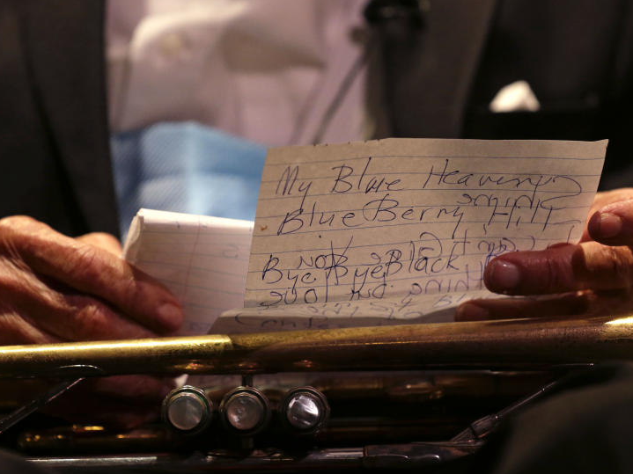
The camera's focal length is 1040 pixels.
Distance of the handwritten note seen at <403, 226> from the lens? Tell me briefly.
The handwritten note seen at <403, 226> is at a depth of 17.2 inches.
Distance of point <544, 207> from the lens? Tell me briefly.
Point <544, 207> is at a depth of 17.5 inches.
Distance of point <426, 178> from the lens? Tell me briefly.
Point <426, 178> is at a depth of 16.9 inches.
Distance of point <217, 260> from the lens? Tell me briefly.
Point <217, 260> is at a depth of 18.6 inches.
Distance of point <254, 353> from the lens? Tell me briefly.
Point <254, 353> is at a depth of 18.2 inches.
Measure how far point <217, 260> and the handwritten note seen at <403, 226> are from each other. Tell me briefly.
The 3D distance between point <217, 260> and the handwritten note seen at <403, 226> comes to 3.6 inches.
